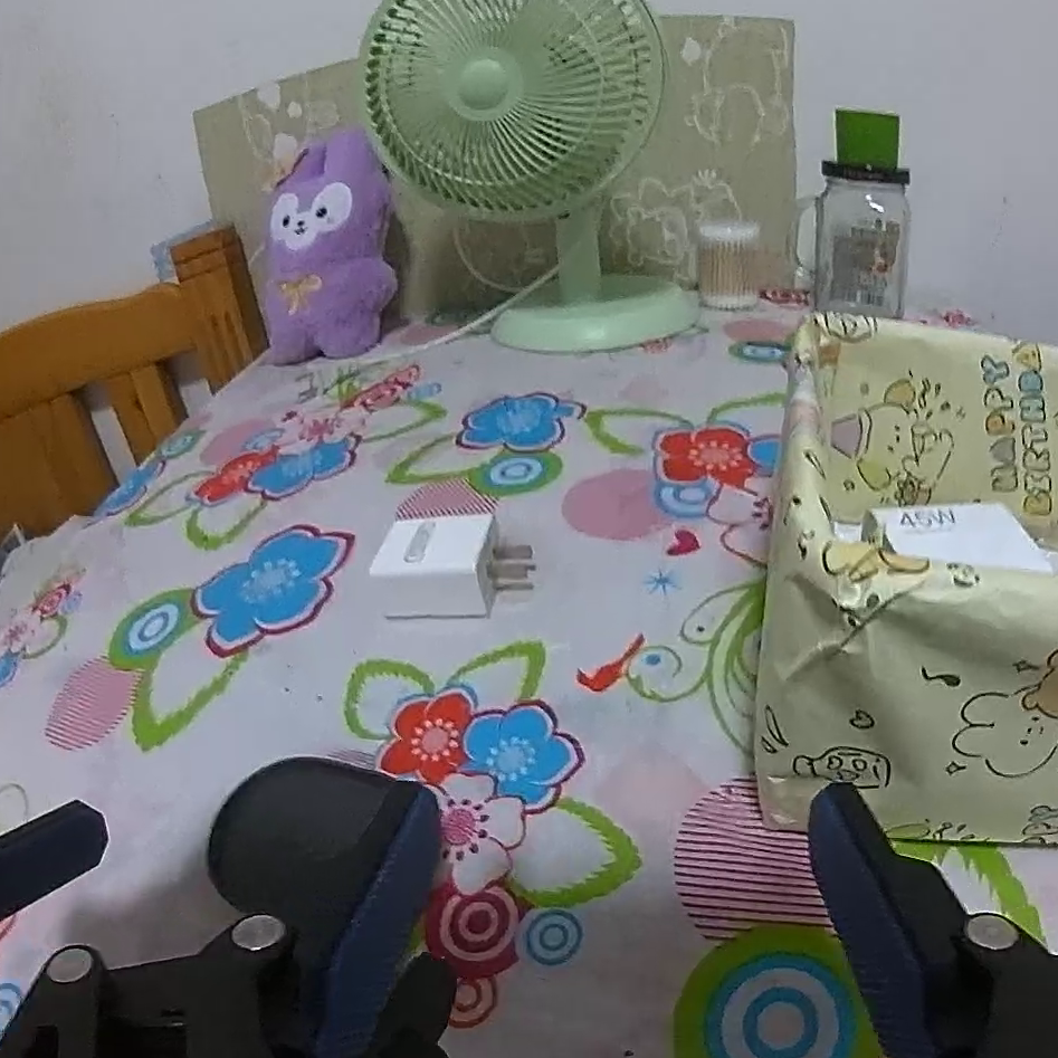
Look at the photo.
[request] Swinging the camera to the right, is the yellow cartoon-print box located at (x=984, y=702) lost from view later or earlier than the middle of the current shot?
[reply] later
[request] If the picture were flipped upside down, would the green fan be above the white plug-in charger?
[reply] no
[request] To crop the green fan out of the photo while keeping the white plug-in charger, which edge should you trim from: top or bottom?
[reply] top
